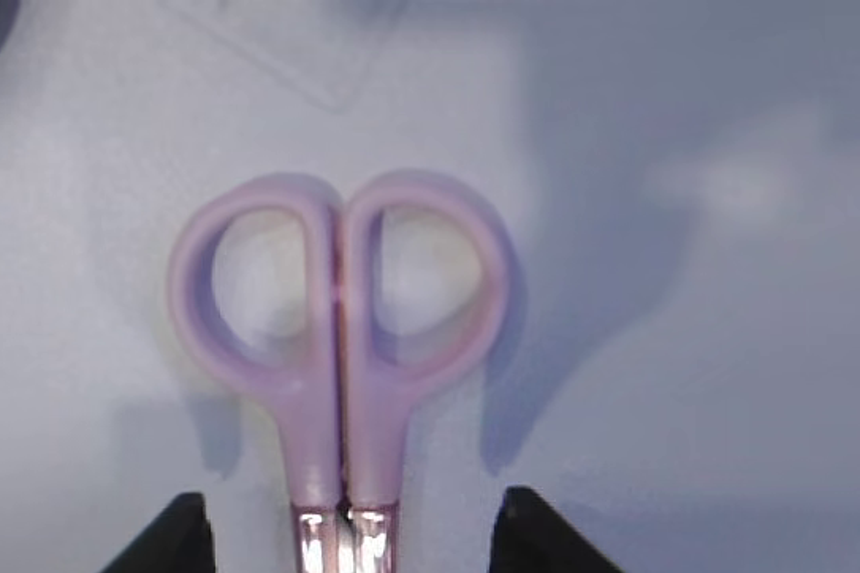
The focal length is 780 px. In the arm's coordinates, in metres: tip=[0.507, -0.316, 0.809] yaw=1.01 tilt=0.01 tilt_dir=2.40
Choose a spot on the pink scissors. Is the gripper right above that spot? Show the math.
Pink scissors: pixel (341, 404)
Spot straight below the gripper: (348, 478)
Offset right in the image ~ -0.002 m
Offset up in the image ~ 0.012 m
Image right, in the arm's axes = (cos(yaw), sin(yaw)) = (cos(1.01), sin(1.01)) = (0.532, 0.847)
Image up, in the arm's axes = (-sin(yaw), cos(yaw)) = (-0.847, 0.532)
Move = offset right * image right + offset up * image up = -0.002 * (0.532, 0.847) + 0.012 * (-0.847, 0.532) = (-0.011, 0.005) m
Target = tip + move = (0.507, -0.316) + (-0.011, 0.005) = (0.496, -0.311) m
Length of the move = sqrt((-0.011)**2 + 0.005**2) = 0.012 m
Lined up (within 0.02 m)? 0.012 < 0.02, so yes
